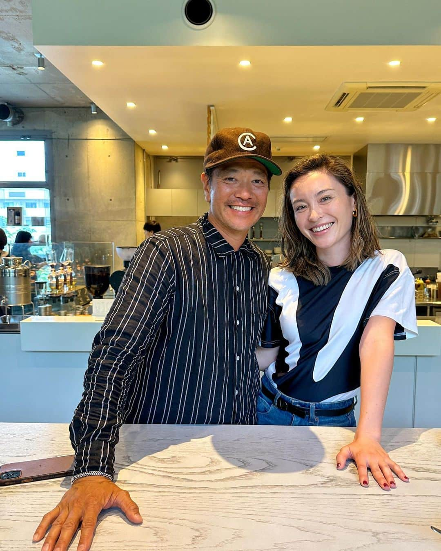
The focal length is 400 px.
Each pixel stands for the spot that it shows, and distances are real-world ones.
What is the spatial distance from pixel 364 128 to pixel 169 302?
5162 millimetres

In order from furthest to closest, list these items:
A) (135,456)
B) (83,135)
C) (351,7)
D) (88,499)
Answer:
(83,135)
(351,7)
(135,456)
(88,499)

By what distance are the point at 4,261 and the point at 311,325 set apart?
2.36 meters

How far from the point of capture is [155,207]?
289 inches

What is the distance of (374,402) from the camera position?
1.08m

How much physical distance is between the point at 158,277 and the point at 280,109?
13.1 ft

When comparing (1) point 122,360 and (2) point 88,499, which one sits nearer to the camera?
(2) point 88,499

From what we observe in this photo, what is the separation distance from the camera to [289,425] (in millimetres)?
1254

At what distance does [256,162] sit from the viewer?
1330mm

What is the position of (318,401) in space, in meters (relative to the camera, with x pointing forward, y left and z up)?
(1.28, -0.31, -0.40)

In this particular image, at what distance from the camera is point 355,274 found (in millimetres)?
1274

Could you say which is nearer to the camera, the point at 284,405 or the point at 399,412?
the point at 284,405

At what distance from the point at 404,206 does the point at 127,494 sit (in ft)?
22.1

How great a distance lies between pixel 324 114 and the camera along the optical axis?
15.5 ft

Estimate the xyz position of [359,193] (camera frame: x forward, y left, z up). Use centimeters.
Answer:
(134, -46, 27)

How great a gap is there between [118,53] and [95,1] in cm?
35

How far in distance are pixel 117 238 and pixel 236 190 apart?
224 inches

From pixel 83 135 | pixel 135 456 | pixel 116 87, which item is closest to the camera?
pixel 135 456

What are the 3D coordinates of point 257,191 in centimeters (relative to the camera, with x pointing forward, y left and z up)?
(134, -12, 28)

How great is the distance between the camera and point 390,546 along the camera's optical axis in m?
0.69

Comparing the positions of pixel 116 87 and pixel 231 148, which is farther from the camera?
pixel 116 87

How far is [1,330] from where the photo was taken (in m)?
2.38

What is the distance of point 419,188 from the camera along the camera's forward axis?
6516mm
